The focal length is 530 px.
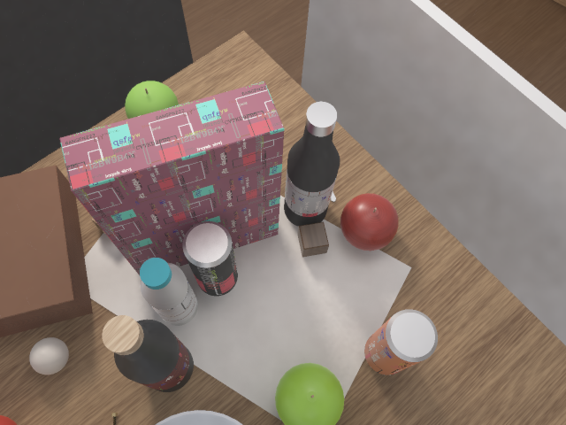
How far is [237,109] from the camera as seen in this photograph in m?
0.468

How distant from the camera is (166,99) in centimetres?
71.9

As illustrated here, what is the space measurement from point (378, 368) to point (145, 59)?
2.534ft

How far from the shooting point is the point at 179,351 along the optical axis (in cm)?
53.4

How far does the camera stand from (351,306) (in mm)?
676

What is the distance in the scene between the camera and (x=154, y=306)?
0.568 metres

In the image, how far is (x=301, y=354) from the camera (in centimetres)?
65.1

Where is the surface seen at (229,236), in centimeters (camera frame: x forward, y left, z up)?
(56.8, 5.8, -2.6)

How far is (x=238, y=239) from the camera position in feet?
2.210

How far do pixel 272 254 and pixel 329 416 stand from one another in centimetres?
22.1

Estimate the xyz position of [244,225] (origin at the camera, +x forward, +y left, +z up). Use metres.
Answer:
(0.637, 0.047, -0.016)

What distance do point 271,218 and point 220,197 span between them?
0.117 metres

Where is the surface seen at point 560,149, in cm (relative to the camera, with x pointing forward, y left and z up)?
(68.8, -36.1, 8.2)

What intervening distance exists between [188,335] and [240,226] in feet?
0.503

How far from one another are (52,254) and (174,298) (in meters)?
0.172

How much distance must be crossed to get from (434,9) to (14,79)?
681mm

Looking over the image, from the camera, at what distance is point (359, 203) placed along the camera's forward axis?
0.663 meters

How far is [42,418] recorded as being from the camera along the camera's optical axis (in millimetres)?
615
